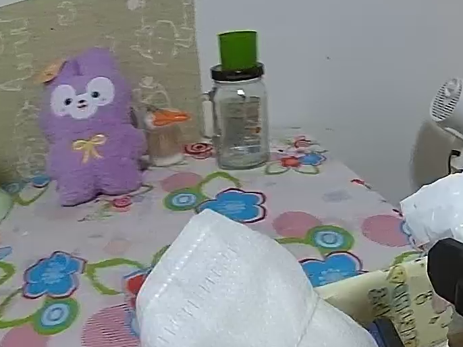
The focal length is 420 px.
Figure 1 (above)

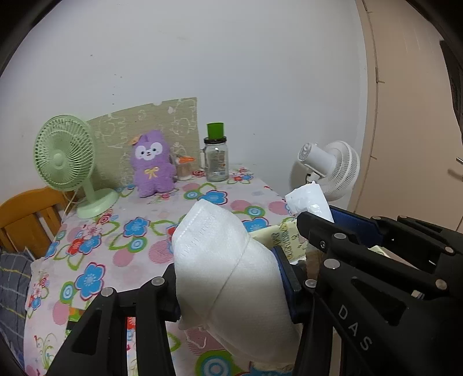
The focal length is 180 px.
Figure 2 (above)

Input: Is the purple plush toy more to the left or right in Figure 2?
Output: left
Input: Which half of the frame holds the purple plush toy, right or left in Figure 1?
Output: left
